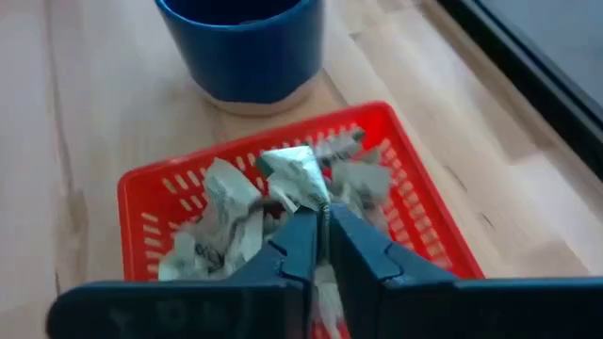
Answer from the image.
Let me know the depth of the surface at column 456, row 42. 268 mm from the camera.
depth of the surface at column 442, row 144 Roughly 226 mm.
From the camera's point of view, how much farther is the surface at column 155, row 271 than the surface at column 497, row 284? Close to 117 mm.
